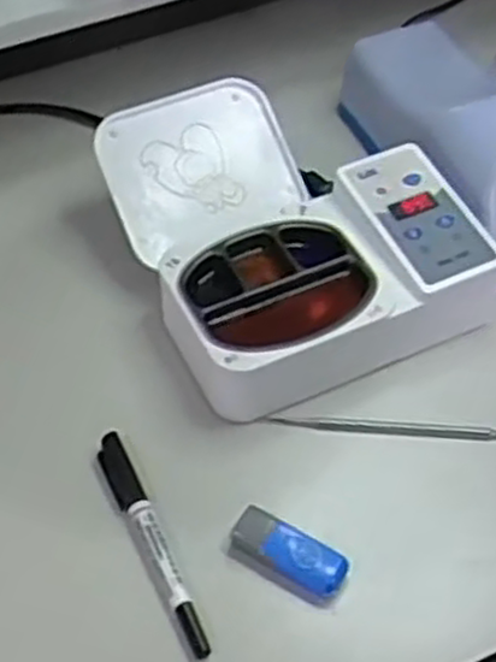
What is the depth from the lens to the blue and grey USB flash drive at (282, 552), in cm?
48.3
